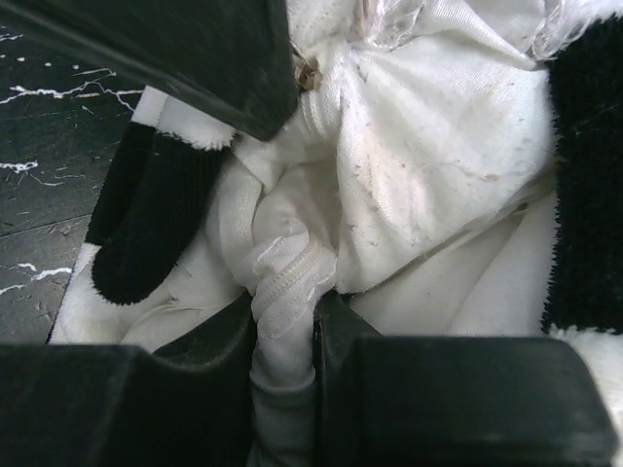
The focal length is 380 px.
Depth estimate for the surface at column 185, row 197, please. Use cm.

The depth of the surface at column 185, row 197 is 10.3 cm.

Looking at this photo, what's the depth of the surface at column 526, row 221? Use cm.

The camera is separated from the surface at column 526, row 221 by 11.0 cm.

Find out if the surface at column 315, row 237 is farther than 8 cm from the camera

Yes.

